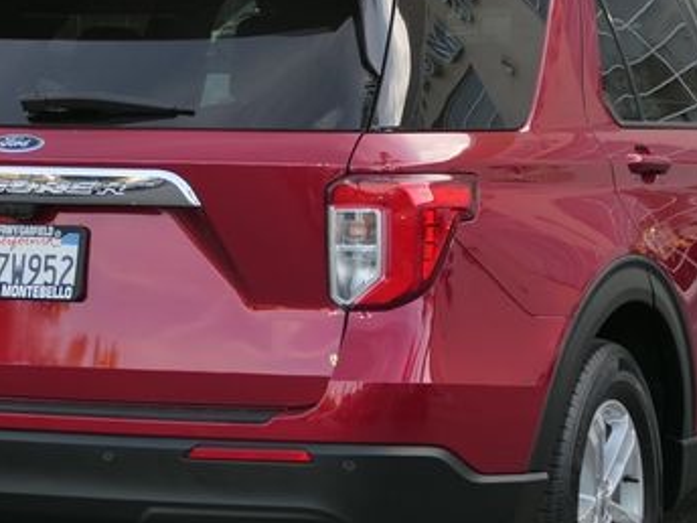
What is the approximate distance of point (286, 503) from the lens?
552 centimetres

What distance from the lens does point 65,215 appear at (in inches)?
224

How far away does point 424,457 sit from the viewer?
559cm

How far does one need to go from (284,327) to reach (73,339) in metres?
0.46

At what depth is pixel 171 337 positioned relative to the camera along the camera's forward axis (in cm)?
558

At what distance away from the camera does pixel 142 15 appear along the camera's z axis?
589cm

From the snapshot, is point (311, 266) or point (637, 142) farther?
point (637, 142)

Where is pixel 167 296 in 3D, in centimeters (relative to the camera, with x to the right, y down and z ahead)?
(-38, 7, 560)

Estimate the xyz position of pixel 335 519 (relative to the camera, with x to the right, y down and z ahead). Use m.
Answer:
(-0.03, 0.53, 5.54)

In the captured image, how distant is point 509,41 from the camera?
6.14m

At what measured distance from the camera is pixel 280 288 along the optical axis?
5.56 m

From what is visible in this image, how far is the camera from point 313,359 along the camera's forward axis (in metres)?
5.52

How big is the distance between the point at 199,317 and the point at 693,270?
1670 millimetres

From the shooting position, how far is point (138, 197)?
221 inches

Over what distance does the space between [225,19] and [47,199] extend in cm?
56

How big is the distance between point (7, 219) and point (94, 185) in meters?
0.23

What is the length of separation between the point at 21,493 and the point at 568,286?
1.30 meters

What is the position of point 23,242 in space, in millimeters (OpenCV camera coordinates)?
(-695, -41, 5725)

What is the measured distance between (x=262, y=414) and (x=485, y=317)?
531 mm
